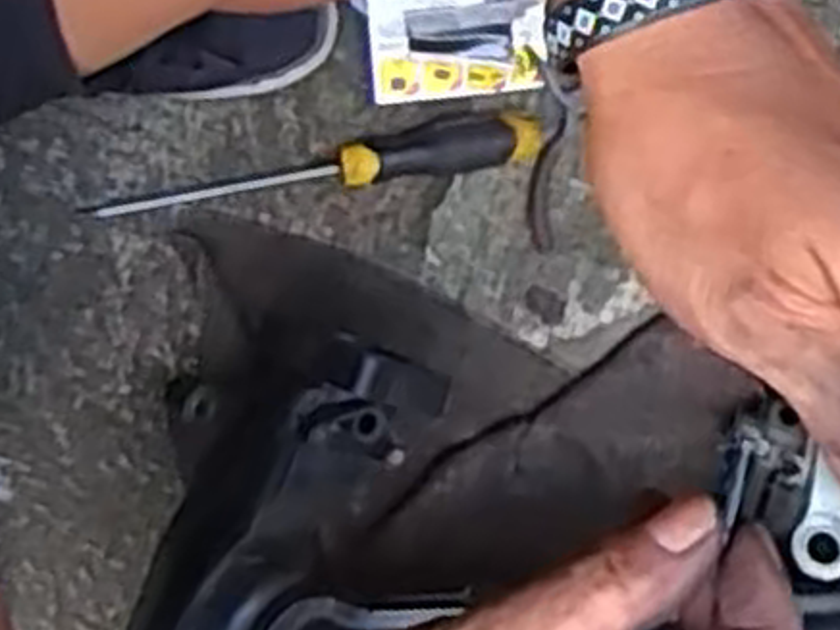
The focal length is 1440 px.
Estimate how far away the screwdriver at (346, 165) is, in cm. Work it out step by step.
Opposite edges: (91, 217), (543, 126)
Real span across the view ≈ 25.6 cm
Span in pixels = sqrt((543 - 91)^2 + (217 - 126)^2) = 461 px
Distance = focal length * real span / span in pixels = 1440 * 25.6 / 461 = 80.0 cm
